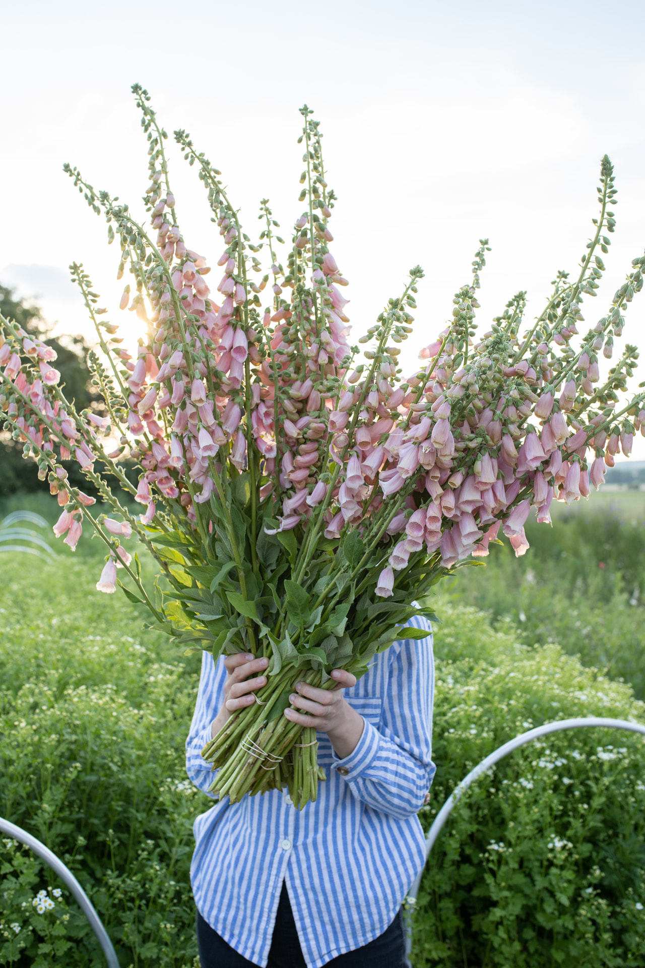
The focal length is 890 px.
Measured across, the shirt cuff near (359, 754) comes to 0.07 metres.
From the viewpoint of this photo, the shirt cuff near (359, 754) is 1.56 metres away.
